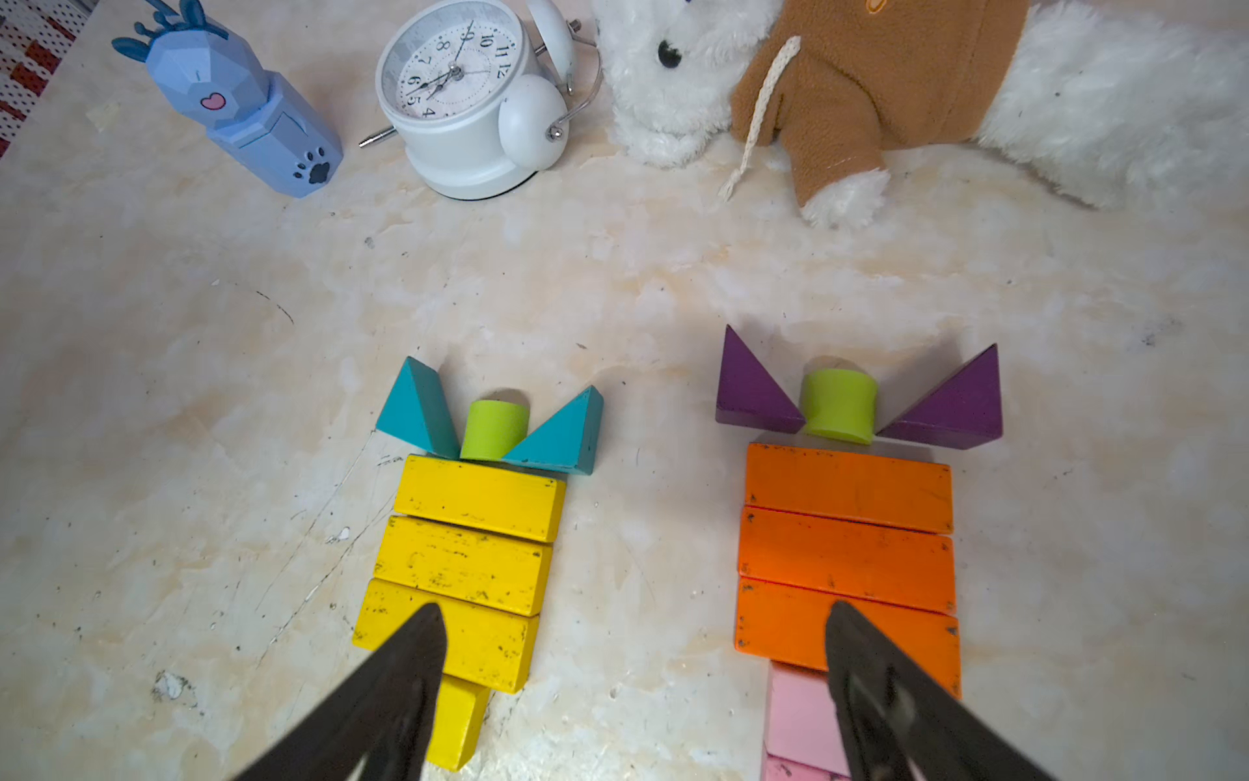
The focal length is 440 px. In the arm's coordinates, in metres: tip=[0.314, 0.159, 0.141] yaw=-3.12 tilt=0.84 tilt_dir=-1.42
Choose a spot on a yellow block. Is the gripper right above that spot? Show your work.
Yellow block: pixel (466, 560)
Where the gripper would land: (669, 598)
Gap right in the picture ≈ -0.103 m
Gap up in the picture ≈ 0.016 m
Picture right, in the arm's axes = (cos(yaw), sin(yaw)) = (cos(-3.12), sin(-3.12)) = (-1.000, -0.022)
Picture up, in the arm's axes = (-sin(yaw), cos(yaw)) = (0.022, -1.000)
Move = gap right × picture right + gap up × picture up = -0.103 × (-1.000, -0.022) + 0.016 × (0.022, -1.000) = (0.103, -0.014) m
Goal = tip + move = (0.314, 0.159) + (0.103, -0.014) = (0.417, 0.145) m
Distance to move = √(0.103² + (-0.014)²) = 0.104 m
Lined up (within 0.02 m)? 0.104 ≥ 0.02, so no
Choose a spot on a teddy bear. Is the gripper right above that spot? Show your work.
Teddy bear: pixel (878, 81)
Where the gripper would land: (669, 598)
Gap right in the picture ≈ 0.114 m
Gap up in the picture ≈ 0.221 m
Picture right, in the arm's axes = (cos(yaw), sin(yaw)) = (cos(-3.12), sin(-3.12)) = (-1.000, -0.022)
Picture up, in the arm's axes = (-sin(yaw), cos(yaw)) = (0.022, -1.000)
Move = gap right × picture right + gap up × picture up = 0.114 × (-1.000, -0.022) + 0.221 × (0.022, -1.000) = (-0.109, -0.224) m
Goal = tip + move = (0.314, 0.159) + (-0.109, -0.224) = (0.205, -0.065) m
Distance to move = √((-0.109)² + (-0.224)²) = 0.249 m
Lined up (within 0.02 m)? 0.249 ≥ 0.02, so no
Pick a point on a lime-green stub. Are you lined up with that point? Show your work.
Lime-green stub: pixel (494, 430)
Where the gripper would land: (669, 598)
Gap right in the picture ≈ -0.092 m
Gap up in the picture ≈ 0.078 m
Picture right, in the arm's axes = (cos(yaw), sin(yaw)) = (cos(-3.12), sin(-3.12)) = (-1.000, -0.022)
Picture up, in the arm's axes = (-sin(yaw), cos(yaw)) = (0.022, -1.000)
Move = gap right × picture right + gap up × picture up = -0.092 × (-1.000, -0.022) + 0.078 × (0.022, -1.000) = (0.094, -0.076) m
Goal = tip + move = (0.314, 0.159) + (0.094, -0.076) = (0.408, 0.083) m
Distance to move = √(0.094² + (-0.076)²) = 0.121 m
Lined up (within 0.02 m)? 0.121 ≥ 0.02, so no
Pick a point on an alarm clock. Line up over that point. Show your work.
Alarm clock: pixel (460, 87)
Where the gripper would land: (669, 598)
Gap right in the picture ≈ -0.121 m
Gap up in the picture ≈ 0.278 m
Picture right, in the arm's axes = (cos(yaw), sin(yaw)) = (cos(-3.12), sin(-3.12)) = (-1.000, -0.022)
Picture up, in the arm's axes = (-sin(yaw), cos(yaw)) = (0.022, -1.000)
Move = gap right × picture right + gap up × picture up = -0.121 × (-1.000, -0.022) + 0.278 × (0.022, -1.000) = (0.127, -0.275) m
Goal = tip + move = (0.314, 0.159) + (0.127, -0.275) = (0.441, -0.116) m
Distance to move = √(0.127² + (-0.275)²) = 0.303 m
Already lined up (within 0.02 m)? 0.303 ≥ 0.02, so no
